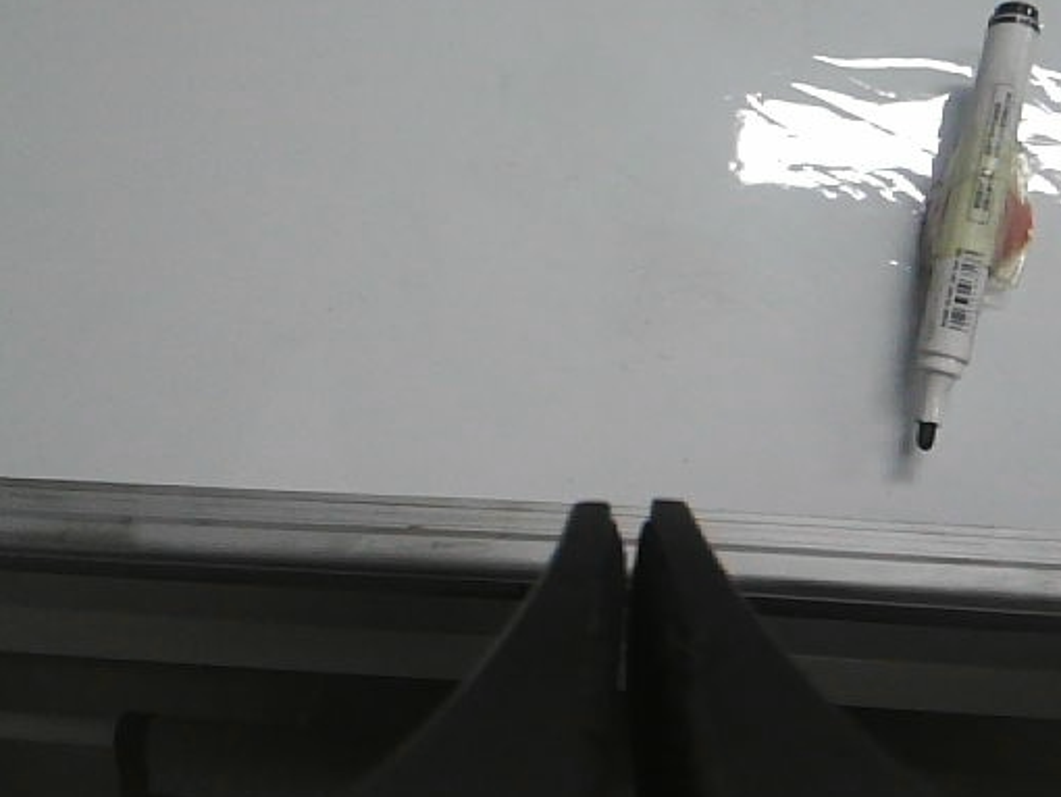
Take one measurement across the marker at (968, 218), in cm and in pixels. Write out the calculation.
True span: about 13.3 cm
Opposite edges: (928, 447), (1007, 3)
Span in the image = sqrt((1007 - 928)^2 + (447 - 3)^2) = 451 px
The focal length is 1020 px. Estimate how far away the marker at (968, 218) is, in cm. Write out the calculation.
Depth = focal length * true span / span in the image = 1020 * 13.3 / 451 = 30.1 cm
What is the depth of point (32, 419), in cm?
29.8
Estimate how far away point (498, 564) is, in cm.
28.0
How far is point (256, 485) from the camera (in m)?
0.291
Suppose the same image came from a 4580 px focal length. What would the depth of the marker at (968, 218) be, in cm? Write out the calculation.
Depth = focal length * true span / span in the image = 4580 * 13.3 / 451 = 135.1 cm
